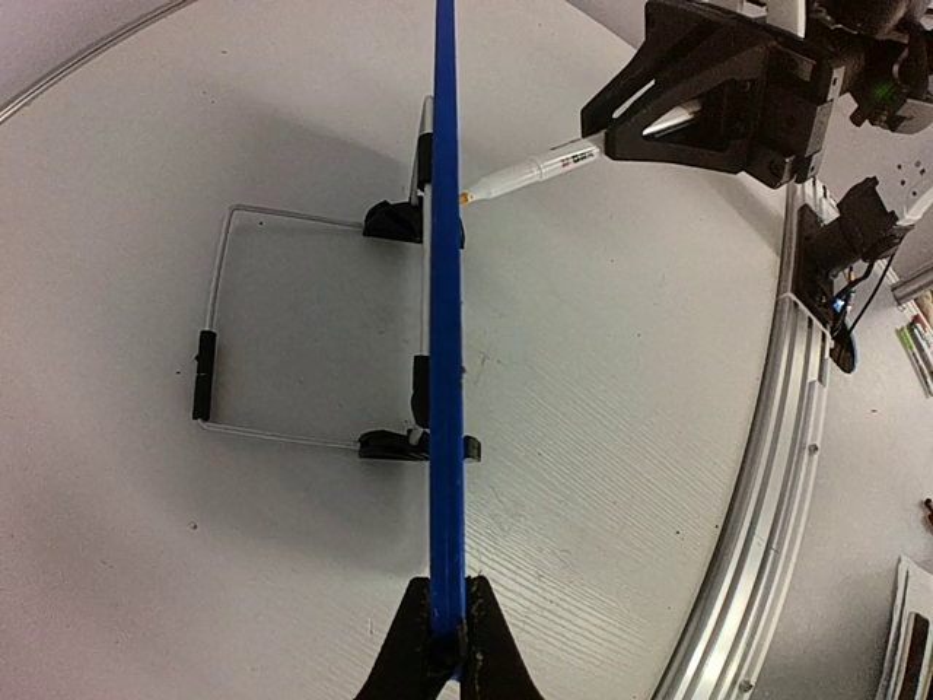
the move, not forward, that aims the claw at the blue strip @ (448,589)? A rough figure will do.
Answer:
0 cm to the left; 2 cm up.
What is the depth value of the blue strip @ (448,589)? A rough figure will do.
Answer:
8 cm.
